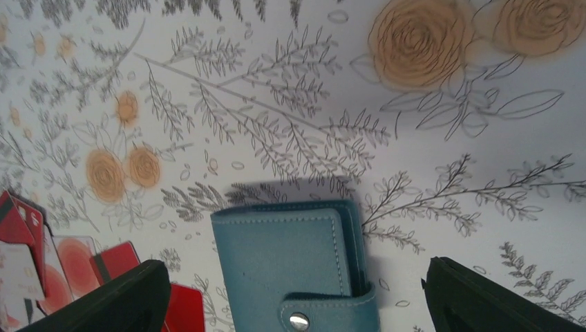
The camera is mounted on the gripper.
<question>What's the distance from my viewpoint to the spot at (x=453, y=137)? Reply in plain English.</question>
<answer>The spot at (x=453, y=137) lies at roughly 0.122 metres from the camera.</answer>
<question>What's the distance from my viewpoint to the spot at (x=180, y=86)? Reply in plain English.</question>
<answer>The spot at (x=180, y=86) lies at roughly 0.170 metres from the camera.</answer>
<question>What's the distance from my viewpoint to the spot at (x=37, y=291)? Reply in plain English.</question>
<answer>The spot at (x=37, y=291) lies at roughly 0.266 metres from the camera.</answer>
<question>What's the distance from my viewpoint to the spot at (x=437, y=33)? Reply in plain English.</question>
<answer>The spot at (x=437, y=33) lies at roughly 0.118 metres from the camera.</answer>
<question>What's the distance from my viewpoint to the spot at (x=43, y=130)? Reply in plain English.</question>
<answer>The spot at (x=43, y=130) lies at roughly 0.227 metres from the camera.</answer>
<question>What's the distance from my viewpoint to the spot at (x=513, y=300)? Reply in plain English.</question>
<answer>The spot at (x=513, y=300) lies at roughly 0.063 metres from the camera.</answer>
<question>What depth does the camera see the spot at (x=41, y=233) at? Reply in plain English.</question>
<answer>The range from the camera to the spot at (x=41, y=233) is 0.249 metres.</answer>
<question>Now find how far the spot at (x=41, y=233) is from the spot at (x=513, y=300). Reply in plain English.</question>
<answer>The vector from the spot at (x=513, y=300) to the spot at (x=41, y=233) has a length of 0.322 metres.</answer>
